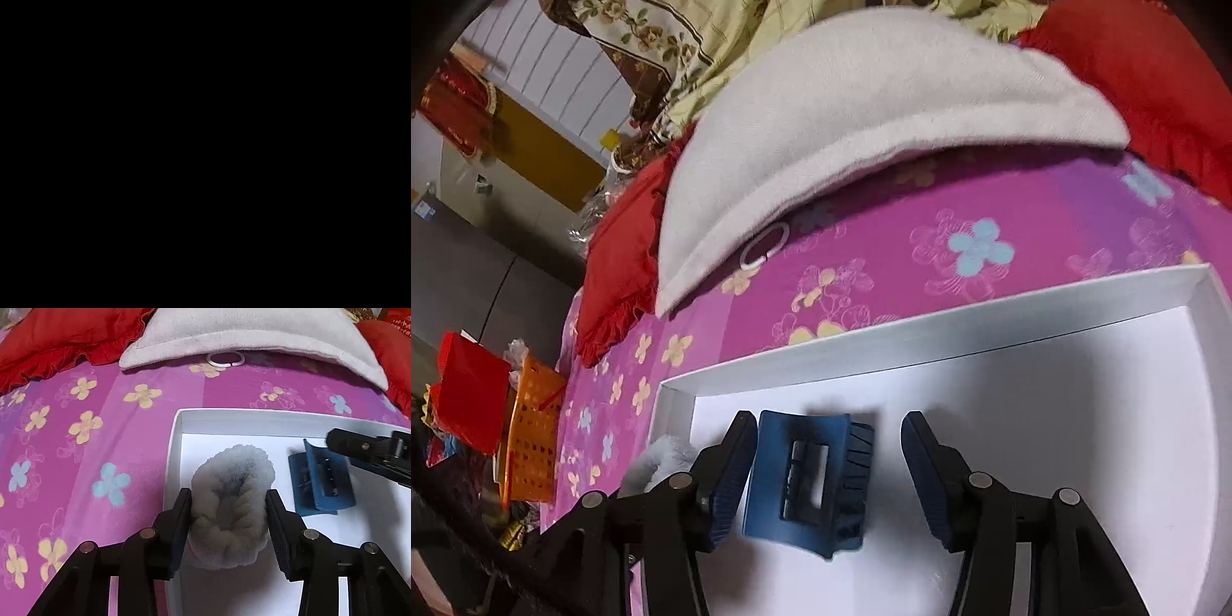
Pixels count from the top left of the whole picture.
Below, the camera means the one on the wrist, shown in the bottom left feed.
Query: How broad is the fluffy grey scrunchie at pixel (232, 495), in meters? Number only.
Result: 0.039
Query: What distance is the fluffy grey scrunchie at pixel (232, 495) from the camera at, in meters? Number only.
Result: 0.122
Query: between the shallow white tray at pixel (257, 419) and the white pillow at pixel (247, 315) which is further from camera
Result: white pillow
